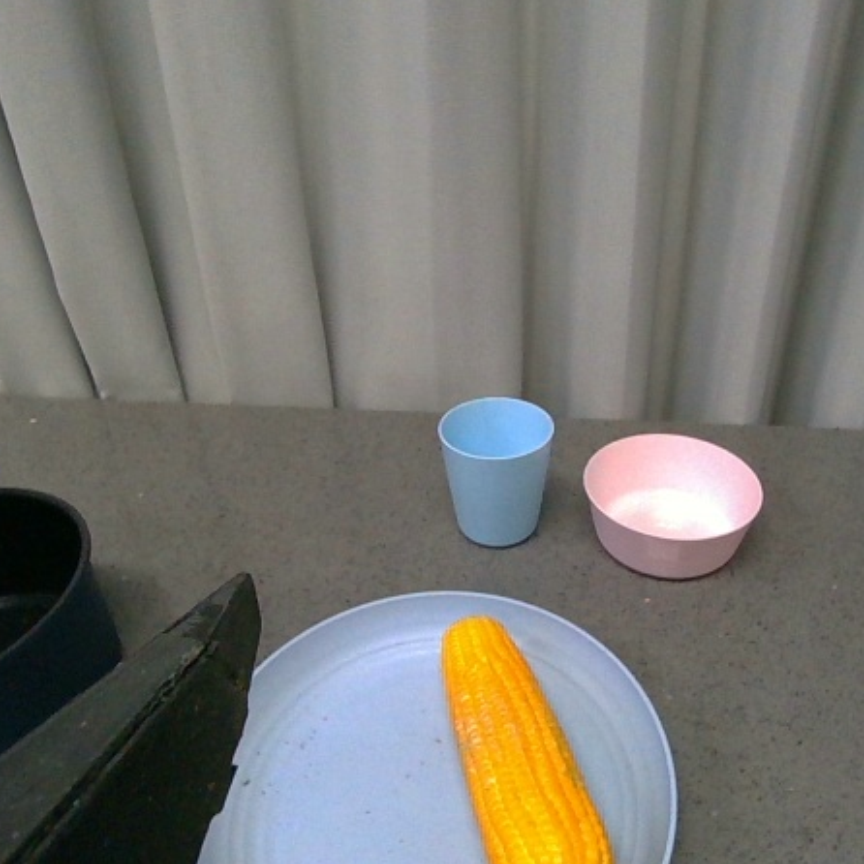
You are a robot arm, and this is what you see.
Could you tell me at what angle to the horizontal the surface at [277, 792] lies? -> 6°
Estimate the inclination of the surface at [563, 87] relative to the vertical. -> 1°
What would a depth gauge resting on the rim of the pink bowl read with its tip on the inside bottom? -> 4.5 centimeters
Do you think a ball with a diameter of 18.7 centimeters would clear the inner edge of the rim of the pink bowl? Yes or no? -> no
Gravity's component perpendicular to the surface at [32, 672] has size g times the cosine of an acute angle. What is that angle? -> 83°
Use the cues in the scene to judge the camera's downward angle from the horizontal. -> 31°
